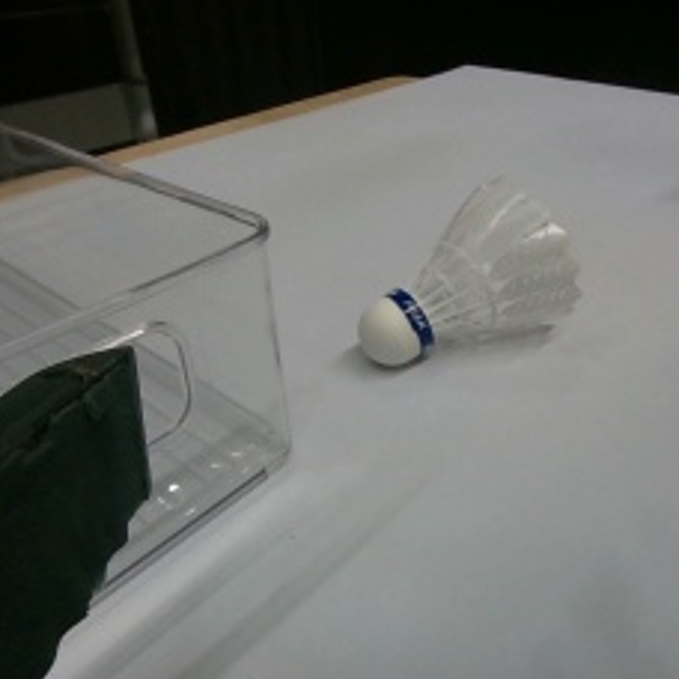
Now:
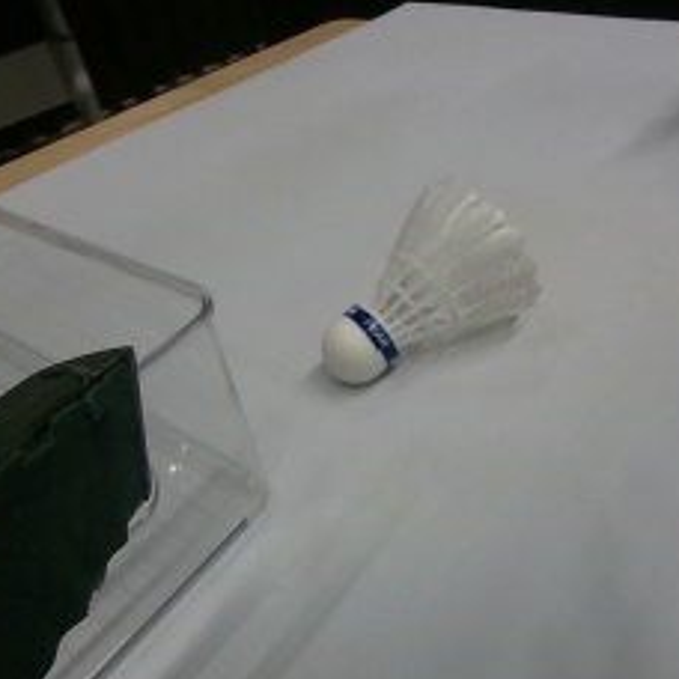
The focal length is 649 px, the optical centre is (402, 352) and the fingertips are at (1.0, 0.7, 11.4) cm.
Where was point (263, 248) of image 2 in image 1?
[309, 246]
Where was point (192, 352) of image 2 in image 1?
[239, 271]
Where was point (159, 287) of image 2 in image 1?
[218, 216]
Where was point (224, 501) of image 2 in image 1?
[246, 452]
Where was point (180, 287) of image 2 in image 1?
[238, 213]
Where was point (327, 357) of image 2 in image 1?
[363, 337]
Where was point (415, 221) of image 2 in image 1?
[463, 217]
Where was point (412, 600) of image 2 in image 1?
[424, 564]
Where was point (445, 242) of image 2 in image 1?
[491, 234]
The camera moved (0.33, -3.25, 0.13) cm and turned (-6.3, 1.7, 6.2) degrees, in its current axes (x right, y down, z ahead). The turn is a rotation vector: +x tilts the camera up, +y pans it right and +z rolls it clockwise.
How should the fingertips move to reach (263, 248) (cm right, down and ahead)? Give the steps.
In image 1: (309, 246)
Lens distortion: small
Without the rotation = (309, 246) rotated by (6.3, -1.7, -6.2) degrees = (272, 183)
Disparity in y = 183 − 248 = -65 px
Pixels from centre = 183 − 352 = -169 px
Depth = (focal length × move down − pixels from centre × move ahead) ÷ disparity = (649 × (-3.25) − (-169) × 0.13) ÷ (-65) = (-2109.25 − (-21.97)) ÷ (-65) = -2087.28 ÷ (-65) = 32.1 cm
Right of the camera = (x − centre x) × depth ÷ focal length = (263 − 402) × 32.1 ÷ 649 = -6.9 cm
Down from the camera = (y − centre y) × depth ÷ focal length = (248 − 352) × 32.1 ÷ 649 = -5.1 cm
Offset = (right, down, depth) − fingertips = (-6.9, -5.1, 32.1) − (1.0, 0.7, 11.4) = (-7.9, -5.8, 20.7) cm
Would the fingertips close on that exact spot? no
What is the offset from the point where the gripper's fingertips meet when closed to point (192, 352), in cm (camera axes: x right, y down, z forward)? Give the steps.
In image 1: (239, 271)
Lens distortion: small
Without the rotation = (239, 271) rotated by (6.3, -1.7, -6.2) degrees = (203, 216)
Disparity in y = 216 − 352 = -136 px
Pixels from centre = 216 − 352 = -136 px
Depth = (focal length × move down − pixels from centre × move ahead) ÷ disparity = (649 × (-3.25) − (-136) × 0.13) ÷ (-136) = (-2109.25 − (-17.68)) ÷ (-136) = -2091.57 ÷ (-136) = 15.4 cm
Right of the camera = (x − centre x) × depth ÷ focal length = (192 − 402) × 15.4 ÷ 649 = -5.0 cm
Down from the camera = (y − centre y) × depth ÷ focal length = (352 − 352) × 15.4 ÷ 649 = 0.0 cm
Offset = (right, down, depth) − fingertips = (-5.0, 0.0, 15.4) − (1.0, 0.7, 11.4) = (-6.0, -0.7, 4.0) cm
Would the fingertips close on that exact spot? no
